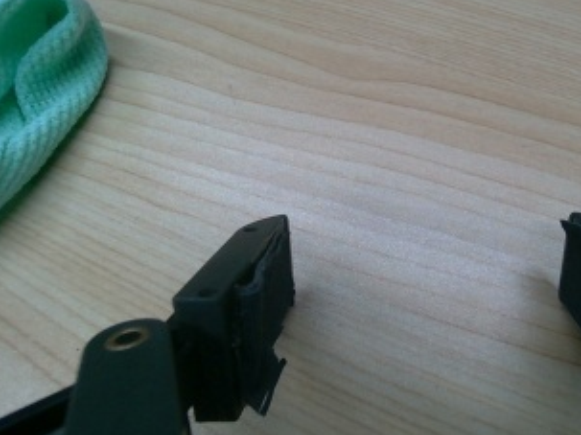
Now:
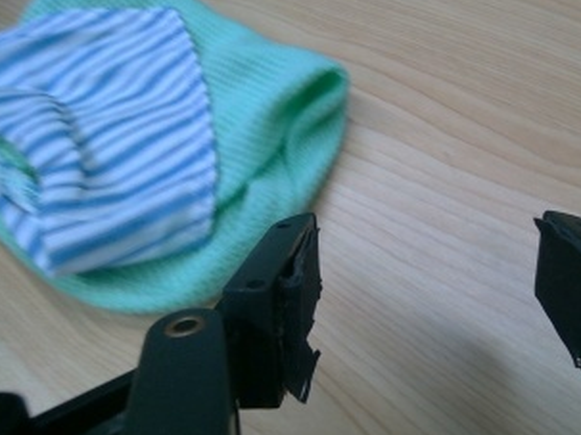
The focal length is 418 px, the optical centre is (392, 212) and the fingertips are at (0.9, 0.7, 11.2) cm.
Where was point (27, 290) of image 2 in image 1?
out of view
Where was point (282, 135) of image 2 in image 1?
[7, 81]
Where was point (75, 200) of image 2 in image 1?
out of view
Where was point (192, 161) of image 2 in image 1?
out of view
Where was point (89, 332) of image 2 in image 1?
out of view
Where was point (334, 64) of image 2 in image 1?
out of view
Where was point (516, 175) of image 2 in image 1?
[308, 97]
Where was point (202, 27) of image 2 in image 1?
out of view
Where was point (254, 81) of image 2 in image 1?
out of view
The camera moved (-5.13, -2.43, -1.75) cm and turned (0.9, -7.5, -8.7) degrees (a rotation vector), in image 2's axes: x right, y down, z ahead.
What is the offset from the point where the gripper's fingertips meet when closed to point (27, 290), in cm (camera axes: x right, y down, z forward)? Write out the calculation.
Match in image 1: out of view, so can't triangulate
Depth by eye ≈ 14.1 cm
Right of the camera = (x - centre x) · depth / focal length = (27 - 392) · 14.1 / 418 = -12.3 cm
Down from the camera = (y - centre y) · depth / focal length = (290 - 212) · 14.1 / 418 = 2.6 cm
From the fingertips = (right, down, depth) - fingertips = (-12.3, 2.6, 14.1) - (0.9, 0.7, 11.2) = (-13.2, 1.9, 2.9) cm
Would closing now pinch that exact spot? no
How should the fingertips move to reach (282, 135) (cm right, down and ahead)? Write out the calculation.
Match in image 1: (7, 81)
Lens distortion: small
Without the rotation = (7, 81) rotated by (-0.9, 7.5, 8.7) degrees = (120, 54)
Disparity in x = 120 - 282 = -162 px
Pixels from centre = 120 - 392 = -272 px
Depth = (focal length · move right - pixels from centre · move ahead) / disparity = (418 · (-5.13) - (-272) · (-1.75)) / (-162) = (-2144.34 - 476) / (-162) = -2620.34 / (-162) = 16.2 cm
Right of the camera = (x - centre x) · depth / focal length = (282 - 392) · 16.2 / 418 = -4.3 cm
Down from the camera = (y - centre y) · depth / focal length = (135 - 212) · 16.2 / 418 = -3.0 cm
From the fingertips = (right, down, depth) - fingertips = (-4.3, -3.0, 16.2) - (0.9, 0.7, 11.2) = (-5.2, -3.7, 5.0) cm
Would closing now pinch that exact spot? no
